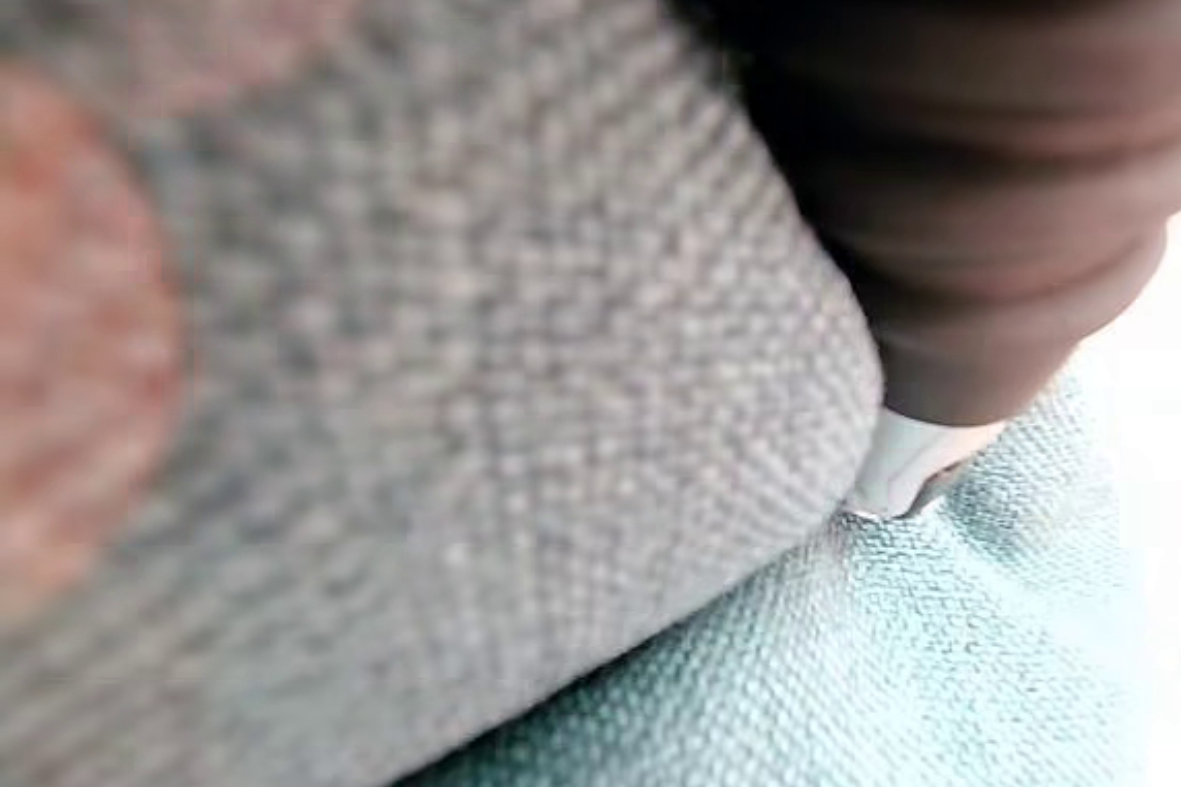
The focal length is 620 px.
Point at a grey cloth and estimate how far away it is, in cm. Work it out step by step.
Location: (535, 372)
Opposite edges: (151, 116), (502, 719)
Span in the image = sqrt((502 - 151)^2 + (719 - 116)^2) = 698 px
Real span ≈ 6.0 cm
Distance = focal length * real span / span in the image = 620 * 6.0 / 698 = 5.3 cm
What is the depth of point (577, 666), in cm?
6.8
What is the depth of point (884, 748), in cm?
7.9
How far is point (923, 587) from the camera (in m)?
0.091
